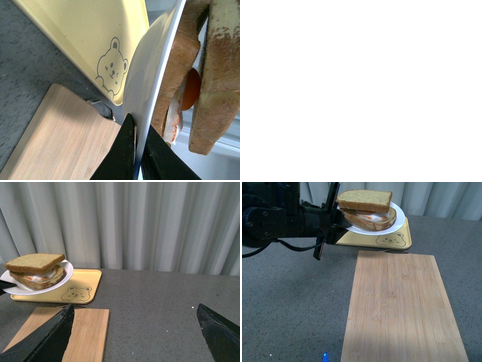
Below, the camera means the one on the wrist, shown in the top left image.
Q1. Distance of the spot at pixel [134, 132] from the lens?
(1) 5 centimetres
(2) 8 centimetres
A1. 2

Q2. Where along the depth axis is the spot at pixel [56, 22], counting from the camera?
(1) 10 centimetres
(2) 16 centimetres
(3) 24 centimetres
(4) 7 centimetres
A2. 2

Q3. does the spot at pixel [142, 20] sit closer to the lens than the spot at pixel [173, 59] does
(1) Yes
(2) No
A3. 2

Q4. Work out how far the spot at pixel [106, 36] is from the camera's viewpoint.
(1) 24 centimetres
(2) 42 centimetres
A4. 1

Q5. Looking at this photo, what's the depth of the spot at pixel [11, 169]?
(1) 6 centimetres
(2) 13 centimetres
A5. 2

